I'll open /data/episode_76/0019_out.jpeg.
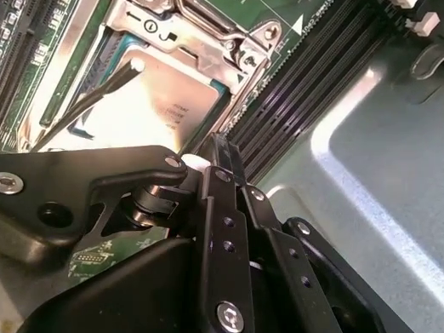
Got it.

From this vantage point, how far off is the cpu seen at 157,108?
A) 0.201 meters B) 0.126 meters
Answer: B
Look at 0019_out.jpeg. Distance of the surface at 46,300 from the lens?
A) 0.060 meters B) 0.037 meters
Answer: A
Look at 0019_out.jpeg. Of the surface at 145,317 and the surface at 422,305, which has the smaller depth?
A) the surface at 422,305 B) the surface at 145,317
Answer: B
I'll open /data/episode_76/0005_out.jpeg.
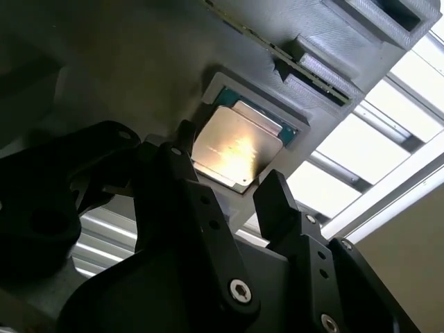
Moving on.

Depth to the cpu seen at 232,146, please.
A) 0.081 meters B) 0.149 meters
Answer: B
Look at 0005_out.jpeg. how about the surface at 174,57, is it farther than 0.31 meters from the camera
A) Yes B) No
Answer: B
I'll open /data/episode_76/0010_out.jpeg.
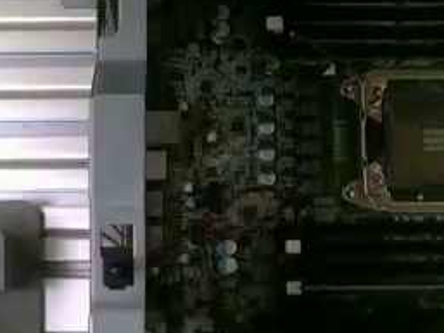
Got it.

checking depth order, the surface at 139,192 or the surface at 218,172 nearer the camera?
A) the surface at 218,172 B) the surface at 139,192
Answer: B
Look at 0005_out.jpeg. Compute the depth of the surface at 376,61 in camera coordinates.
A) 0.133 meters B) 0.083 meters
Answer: A
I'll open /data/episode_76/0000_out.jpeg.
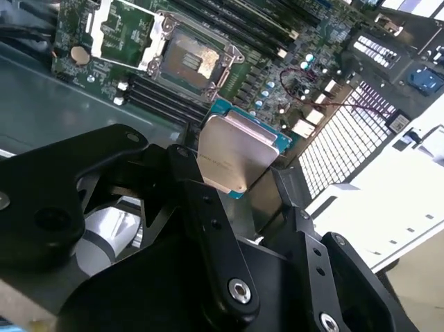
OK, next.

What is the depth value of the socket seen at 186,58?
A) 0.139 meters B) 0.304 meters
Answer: B
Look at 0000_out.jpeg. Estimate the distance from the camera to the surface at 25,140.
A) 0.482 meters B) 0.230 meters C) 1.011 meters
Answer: B
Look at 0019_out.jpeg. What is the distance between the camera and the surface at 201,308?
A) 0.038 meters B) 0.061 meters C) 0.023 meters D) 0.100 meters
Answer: B
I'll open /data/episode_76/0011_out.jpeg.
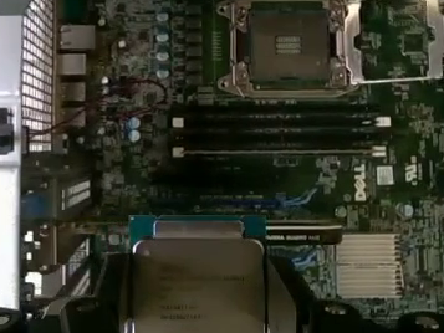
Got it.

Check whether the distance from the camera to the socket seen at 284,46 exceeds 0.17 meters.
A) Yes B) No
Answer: A
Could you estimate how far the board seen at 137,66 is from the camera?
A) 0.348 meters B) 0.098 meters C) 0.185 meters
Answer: A
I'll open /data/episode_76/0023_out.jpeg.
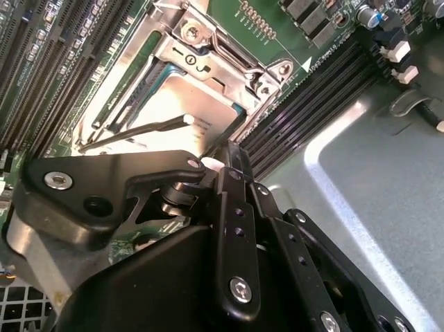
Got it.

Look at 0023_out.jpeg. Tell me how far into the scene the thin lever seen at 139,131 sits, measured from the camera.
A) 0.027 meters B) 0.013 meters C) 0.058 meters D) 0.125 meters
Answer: D
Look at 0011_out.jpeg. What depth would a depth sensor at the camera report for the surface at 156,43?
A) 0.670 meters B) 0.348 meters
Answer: B
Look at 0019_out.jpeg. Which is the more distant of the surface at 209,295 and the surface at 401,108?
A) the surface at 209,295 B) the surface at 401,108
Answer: B
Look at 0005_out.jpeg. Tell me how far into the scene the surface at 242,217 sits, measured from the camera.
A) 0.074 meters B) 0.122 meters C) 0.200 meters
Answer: C
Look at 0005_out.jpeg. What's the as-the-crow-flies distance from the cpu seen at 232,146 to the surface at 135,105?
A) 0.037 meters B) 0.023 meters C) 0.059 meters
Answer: C
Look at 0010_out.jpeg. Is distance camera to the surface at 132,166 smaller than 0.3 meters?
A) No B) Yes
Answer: B
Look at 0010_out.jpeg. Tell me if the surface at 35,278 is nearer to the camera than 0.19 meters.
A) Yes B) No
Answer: B
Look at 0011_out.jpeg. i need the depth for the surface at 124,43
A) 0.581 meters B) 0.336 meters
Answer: B
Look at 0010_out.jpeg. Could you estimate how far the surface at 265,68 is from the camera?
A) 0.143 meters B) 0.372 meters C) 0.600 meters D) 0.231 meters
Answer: B
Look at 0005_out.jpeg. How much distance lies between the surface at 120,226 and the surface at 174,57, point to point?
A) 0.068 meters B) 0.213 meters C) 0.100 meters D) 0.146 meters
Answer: D
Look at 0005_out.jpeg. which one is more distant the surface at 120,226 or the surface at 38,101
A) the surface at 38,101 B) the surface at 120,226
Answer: B
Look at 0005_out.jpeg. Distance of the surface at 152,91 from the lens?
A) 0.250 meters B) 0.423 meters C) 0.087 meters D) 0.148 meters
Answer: D
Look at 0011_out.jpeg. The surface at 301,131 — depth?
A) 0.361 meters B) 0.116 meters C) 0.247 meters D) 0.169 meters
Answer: A
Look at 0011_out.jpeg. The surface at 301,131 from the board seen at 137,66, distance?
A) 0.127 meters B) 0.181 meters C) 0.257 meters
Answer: A
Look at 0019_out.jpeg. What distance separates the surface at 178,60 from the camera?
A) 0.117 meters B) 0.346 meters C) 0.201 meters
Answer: A
